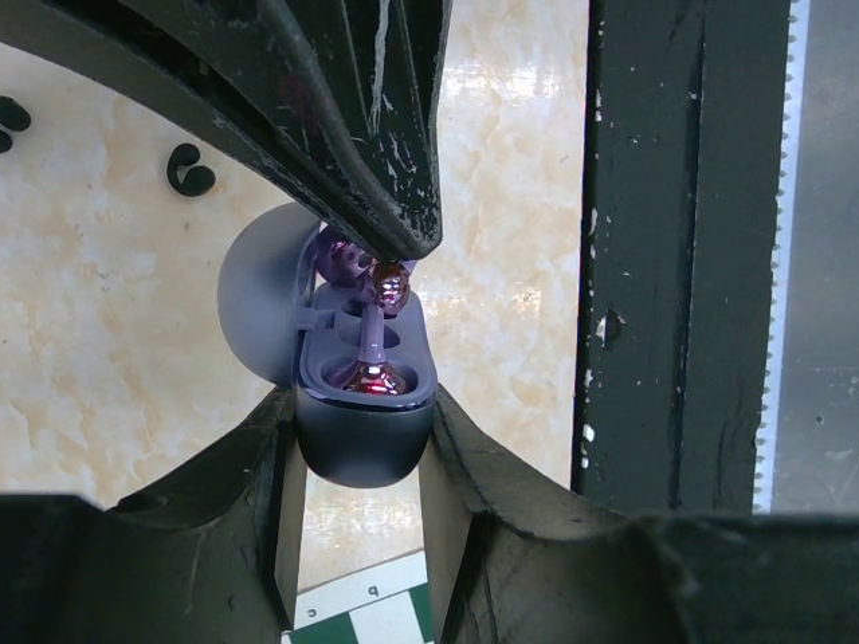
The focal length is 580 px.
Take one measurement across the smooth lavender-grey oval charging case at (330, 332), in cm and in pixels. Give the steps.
Physical size ≈ 6.2 cm
Opposite edges: (255, 220), (417, 461)
Size in pixels = sqrt((417 - 255)^2 + (461 - 220)^2) = 290 px
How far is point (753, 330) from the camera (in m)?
0.35
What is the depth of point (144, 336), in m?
0.31
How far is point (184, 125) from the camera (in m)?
0.10
